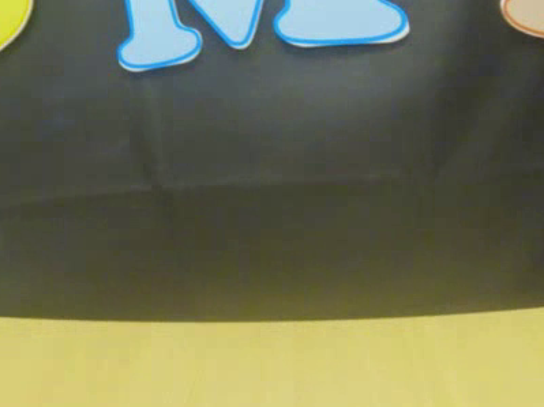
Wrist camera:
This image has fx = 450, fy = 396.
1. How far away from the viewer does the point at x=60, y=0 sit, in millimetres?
476
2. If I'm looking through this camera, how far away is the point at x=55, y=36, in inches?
19.3
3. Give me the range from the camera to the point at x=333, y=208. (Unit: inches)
20.6
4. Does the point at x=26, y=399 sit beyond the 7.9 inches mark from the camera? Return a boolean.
True
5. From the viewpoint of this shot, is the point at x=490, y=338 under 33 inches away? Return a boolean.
True
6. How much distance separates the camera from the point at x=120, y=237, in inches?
22.1
